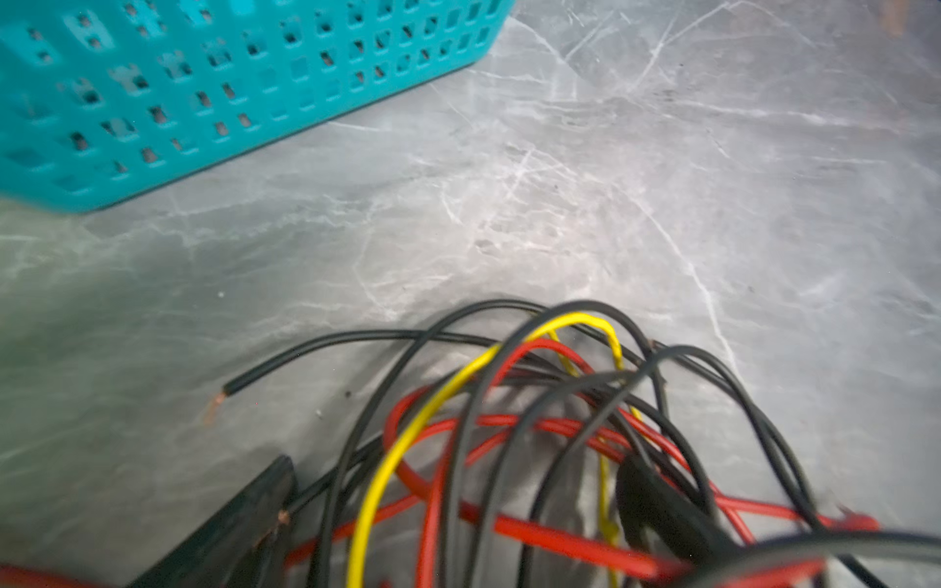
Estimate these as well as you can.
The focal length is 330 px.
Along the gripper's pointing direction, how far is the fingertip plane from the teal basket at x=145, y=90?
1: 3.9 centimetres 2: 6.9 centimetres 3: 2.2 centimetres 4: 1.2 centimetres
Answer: 1: 3.9 centimetres
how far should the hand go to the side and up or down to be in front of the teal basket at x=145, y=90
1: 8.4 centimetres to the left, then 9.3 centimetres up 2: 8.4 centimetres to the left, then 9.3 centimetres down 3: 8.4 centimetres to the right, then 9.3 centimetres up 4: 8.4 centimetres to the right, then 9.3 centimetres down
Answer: 1: 8.4 centimetres to the left, then 9.3 centimetres up
